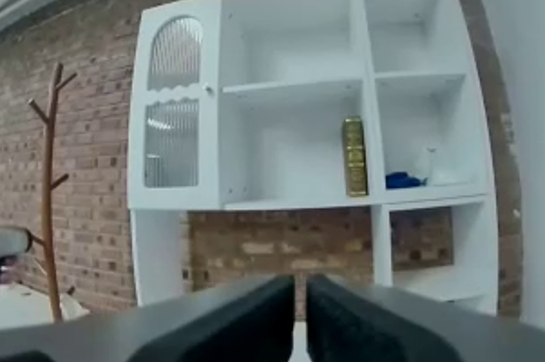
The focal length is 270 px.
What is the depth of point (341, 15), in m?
0.907
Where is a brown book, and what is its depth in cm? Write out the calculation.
Position in the image: (355, 156)
Opposite edges: (352, 118), (357, 196)
Size in pixels = √((357 − 352)² + (196 − 118)²) = 78 px
Actual size ≈ 21.6 cm
Distance from the camera = focal length × actual size ÷ size in pixels = 270 × 21.6 ÷ 78 = 74.8 cm
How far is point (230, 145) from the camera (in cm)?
77.8
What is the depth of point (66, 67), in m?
1.245
